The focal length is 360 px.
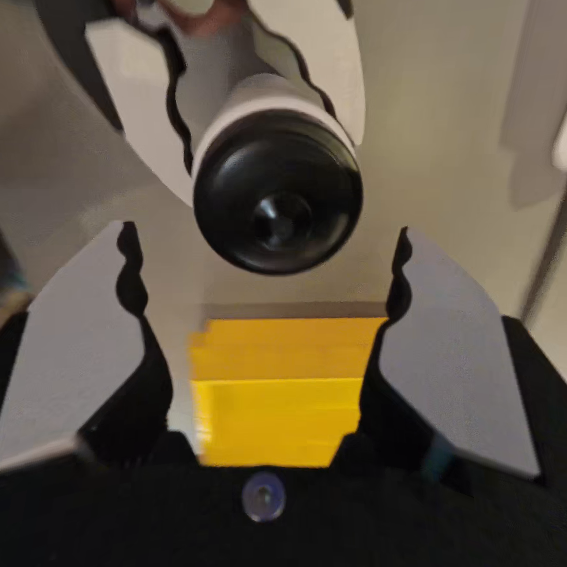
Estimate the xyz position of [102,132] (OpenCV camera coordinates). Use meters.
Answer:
(-0.161, -0.135, 0.296)

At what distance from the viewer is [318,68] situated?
14.0cm

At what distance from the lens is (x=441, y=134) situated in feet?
1.061

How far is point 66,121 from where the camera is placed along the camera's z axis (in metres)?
0.289

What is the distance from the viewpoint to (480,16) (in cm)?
26.8

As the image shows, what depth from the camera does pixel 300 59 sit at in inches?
5.62

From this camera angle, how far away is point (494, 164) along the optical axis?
0.346 meters

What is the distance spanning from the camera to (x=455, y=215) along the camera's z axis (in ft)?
1.239

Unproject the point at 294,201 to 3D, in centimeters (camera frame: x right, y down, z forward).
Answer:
(0.3, -2.8, 11.7)

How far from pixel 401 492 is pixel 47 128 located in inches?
14.40

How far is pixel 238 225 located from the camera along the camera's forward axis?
0.130 metres

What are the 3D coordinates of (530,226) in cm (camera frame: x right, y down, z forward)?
(26.6, -6.4, 39.3)

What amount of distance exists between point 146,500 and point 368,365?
0.046 meters

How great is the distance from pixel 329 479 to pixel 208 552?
0.060ft

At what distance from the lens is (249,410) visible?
0.550 metres
